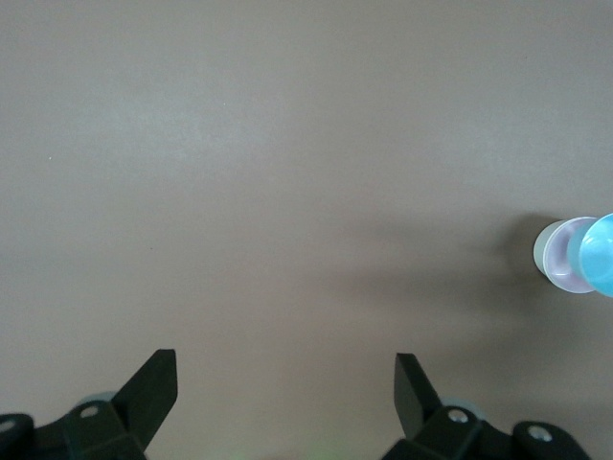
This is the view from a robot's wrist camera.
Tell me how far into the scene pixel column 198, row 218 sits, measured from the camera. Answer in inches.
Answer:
about 23.5 inches
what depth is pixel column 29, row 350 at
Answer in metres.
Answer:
about 0.629 metres
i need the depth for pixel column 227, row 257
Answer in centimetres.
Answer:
about 60.8 centimetres
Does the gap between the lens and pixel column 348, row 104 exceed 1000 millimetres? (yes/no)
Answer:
no
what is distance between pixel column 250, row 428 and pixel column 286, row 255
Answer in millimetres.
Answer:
about 319 millimetres
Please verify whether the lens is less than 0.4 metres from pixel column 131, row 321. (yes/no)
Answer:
no
